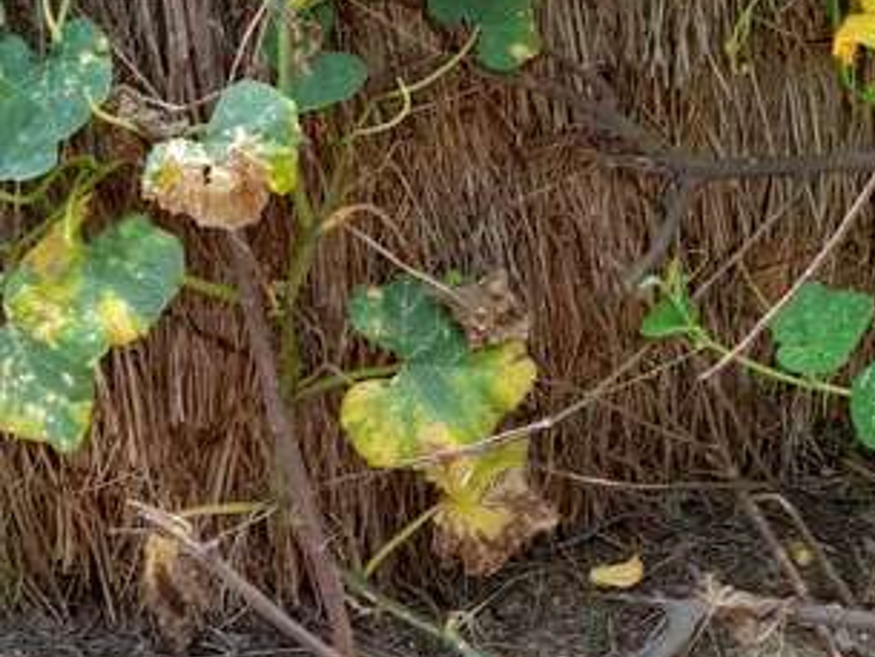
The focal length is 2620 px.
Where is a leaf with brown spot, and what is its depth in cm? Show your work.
Location: (489, 509)
Edge pixels: (463, 566), (517, 440)
Size in the image = sqrt((517 - 463)^2 + (566 - 440)^2) = 137 px
Actual size: about 10.8 cm
Depth = focal length * actual size / size in the image = 2620 * 10.8 / 137 = 206.5 cm
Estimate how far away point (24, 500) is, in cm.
214.9
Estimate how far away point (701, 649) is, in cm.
212.3
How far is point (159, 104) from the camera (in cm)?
189.7
